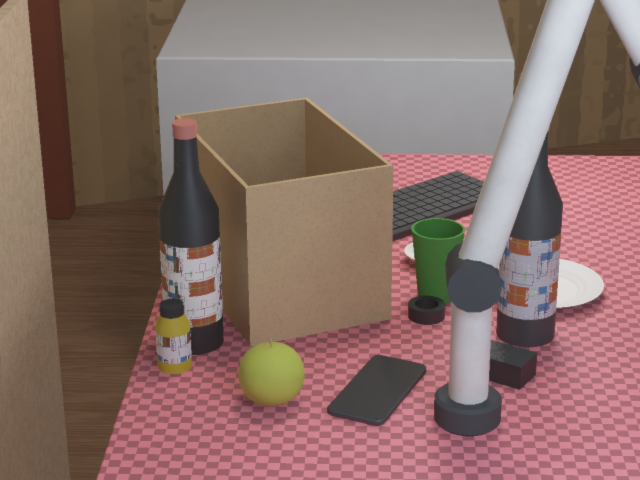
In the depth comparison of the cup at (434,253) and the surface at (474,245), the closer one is the surface at (474,245).
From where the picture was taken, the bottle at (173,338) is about 1.79 m away.
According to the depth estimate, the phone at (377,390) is 1.76 m from the camera.
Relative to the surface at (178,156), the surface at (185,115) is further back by 0.27 m.
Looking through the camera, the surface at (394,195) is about 2.30 m away.
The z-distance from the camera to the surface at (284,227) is 1.83 m.
